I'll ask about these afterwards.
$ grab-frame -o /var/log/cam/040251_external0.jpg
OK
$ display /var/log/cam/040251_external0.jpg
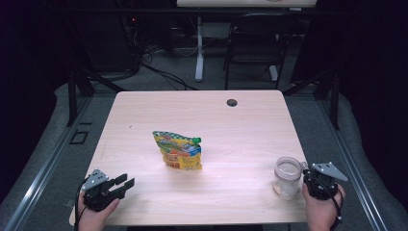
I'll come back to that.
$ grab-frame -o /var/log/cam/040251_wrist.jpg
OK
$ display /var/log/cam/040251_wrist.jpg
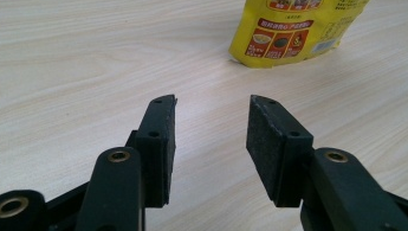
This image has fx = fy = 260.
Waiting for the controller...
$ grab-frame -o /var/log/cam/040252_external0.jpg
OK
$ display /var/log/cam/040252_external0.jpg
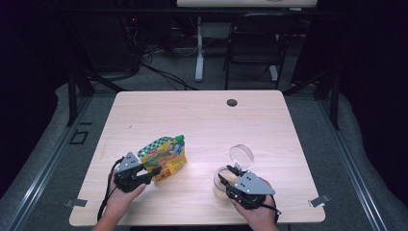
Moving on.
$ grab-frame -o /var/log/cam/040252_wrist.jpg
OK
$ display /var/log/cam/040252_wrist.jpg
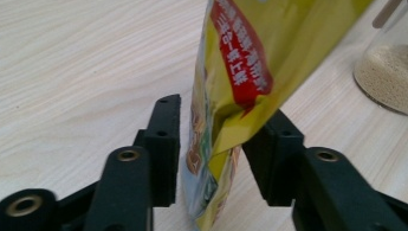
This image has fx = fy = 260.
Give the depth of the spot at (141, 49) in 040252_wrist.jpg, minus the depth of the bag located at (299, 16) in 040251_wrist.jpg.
1.7in

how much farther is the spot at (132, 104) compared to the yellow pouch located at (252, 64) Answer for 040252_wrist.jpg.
about 6.0in

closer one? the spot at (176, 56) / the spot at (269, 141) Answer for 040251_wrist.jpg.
the spot at (269, 141)

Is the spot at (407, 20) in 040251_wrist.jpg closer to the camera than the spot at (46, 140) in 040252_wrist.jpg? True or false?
false

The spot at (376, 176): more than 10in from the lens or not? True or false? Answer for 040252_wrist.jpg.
false

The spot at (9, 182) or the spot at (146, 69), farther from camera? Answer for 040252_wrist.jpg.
the spot at (146, 69)

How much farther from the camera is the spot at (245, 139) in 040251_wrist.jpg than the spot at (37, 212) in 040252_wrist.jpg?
5.3in

